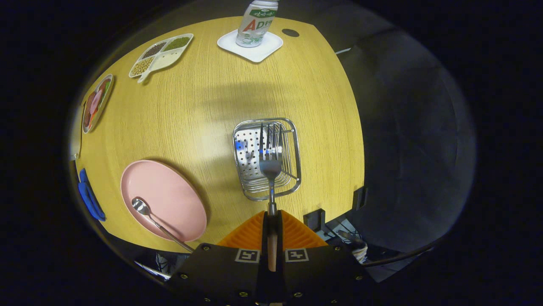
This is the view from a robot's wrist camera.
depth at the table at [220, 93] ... 22.0 cm
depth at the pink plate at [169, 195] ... 19.0 cm
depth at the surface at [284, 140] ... 26.7 cm
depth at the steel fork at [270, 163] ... 14.3 cm
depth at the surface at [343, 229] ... 142.7 cm
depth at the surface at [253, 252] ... 6.4 cm
